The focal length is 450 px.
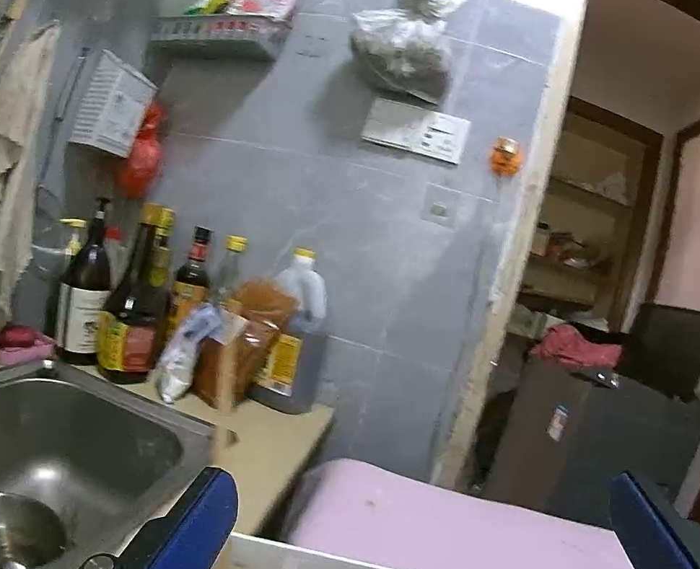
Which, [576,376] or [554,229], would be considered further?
[554,229]

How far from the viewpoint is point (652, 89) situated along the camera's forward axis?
1.737 metres

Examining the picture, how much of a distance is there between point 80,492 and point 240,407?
291 mm

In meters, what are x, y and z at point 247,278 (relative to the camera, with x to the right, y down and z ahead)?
(-0.183, -0.013, 0.783)

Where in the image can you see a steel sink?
[27,457]

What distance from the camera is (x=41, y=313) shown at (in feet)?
2.094

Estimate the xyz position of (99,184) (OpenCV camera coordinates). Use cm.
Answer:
(-47.5, -19.9, 72.9)

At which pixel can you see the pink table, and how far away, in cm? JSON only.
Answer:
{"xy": [475, 537], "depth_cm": 40.6}

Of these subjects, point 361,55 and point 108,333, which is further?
point 361,55

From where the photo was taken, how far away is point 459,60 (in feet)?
2.387

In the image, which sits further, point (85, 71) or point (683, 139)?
point (683, 139)

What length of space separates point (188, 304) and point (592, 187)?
1880mm

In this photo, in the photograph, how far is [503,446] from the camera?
1472 millimetres

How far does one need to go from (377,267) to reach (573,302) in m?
1.522

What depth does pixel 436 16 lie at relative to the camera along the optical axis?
665mm

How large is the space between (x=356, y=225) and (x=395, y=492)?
0.443 m

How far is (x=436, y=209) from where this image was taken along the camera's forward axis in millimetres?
735

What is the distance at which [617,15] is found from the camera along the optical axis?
1.389 meters

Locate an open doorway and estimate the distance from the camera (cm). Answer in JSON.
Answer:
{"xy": [654, 262], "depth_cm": 167.2}

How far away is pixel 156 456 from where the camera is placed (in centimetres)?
51.4
